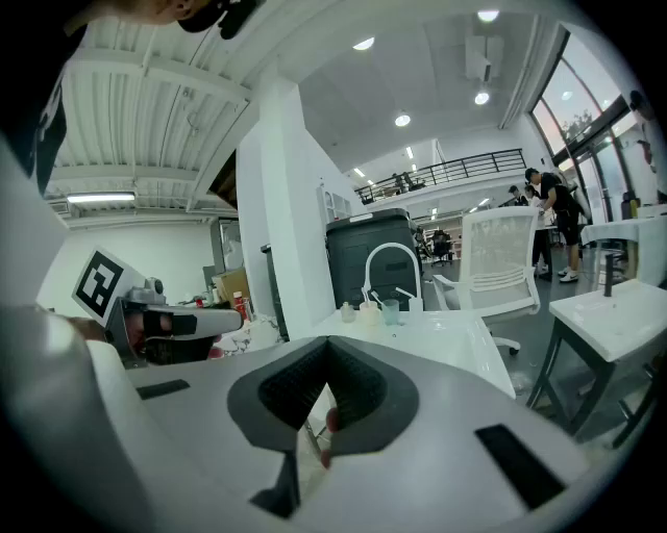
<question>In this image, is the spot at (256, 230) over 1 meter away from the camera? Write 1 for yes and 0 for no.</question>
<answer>1</answer>
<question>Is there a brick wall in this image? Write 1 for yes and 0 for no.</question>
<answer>0</answer>
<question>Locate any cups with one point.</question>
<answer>(369, 313)</answer>
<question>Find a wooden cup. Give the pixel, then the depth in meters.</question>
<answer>no wooden cup in this image</answer>
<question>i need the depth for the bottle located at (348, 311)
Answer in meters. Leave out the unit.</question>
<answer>0.76</answer>
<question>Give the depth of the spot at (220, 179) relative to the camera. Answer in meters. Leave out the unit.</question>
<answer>2.19</answer>
